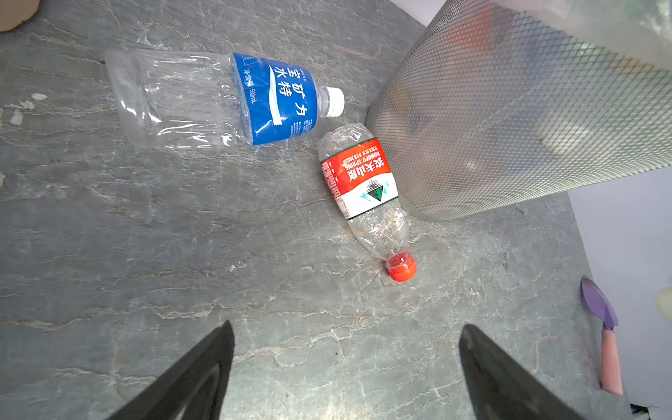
Q: How far apart are the fingertips and the red cap @ (x=402, y=268)? (in cm) Number only.
A: 18.2
Q: Based on the wrist camera, what up or down move of the end effector aligns it with the blue-labelled bottle @ (x=262, y=95)? (in cm)
A: 7.6 up
Q: left or right to line up w/ the blue-labelled bottle @ (x=262, y=95)?
A: left
